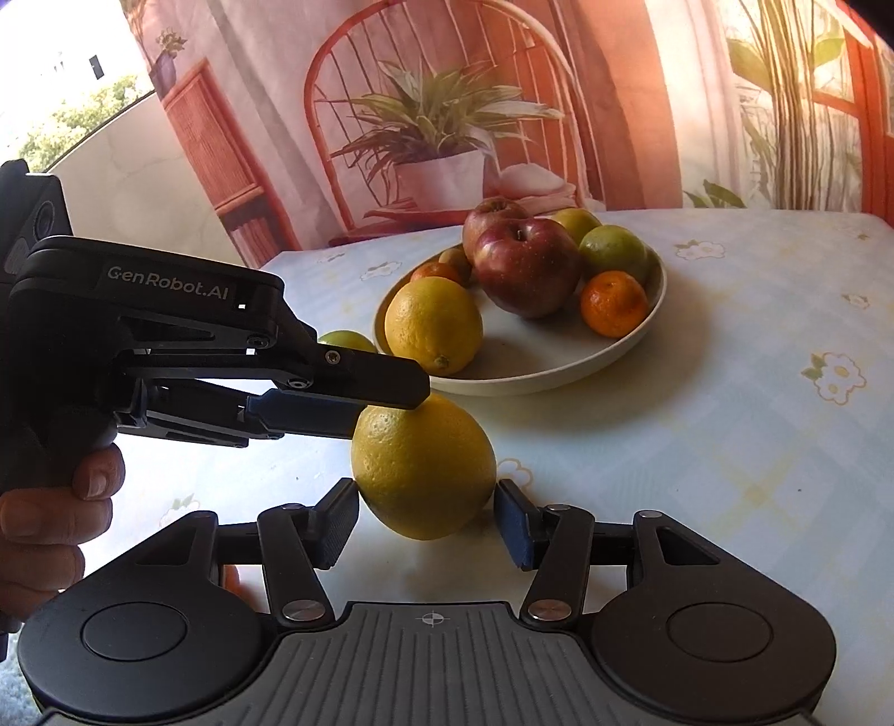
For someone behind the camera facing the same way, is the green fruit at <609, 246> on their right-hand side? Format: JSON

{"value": "yes"}

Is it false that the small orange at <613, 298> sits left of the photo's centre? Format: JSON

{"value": "yes"}

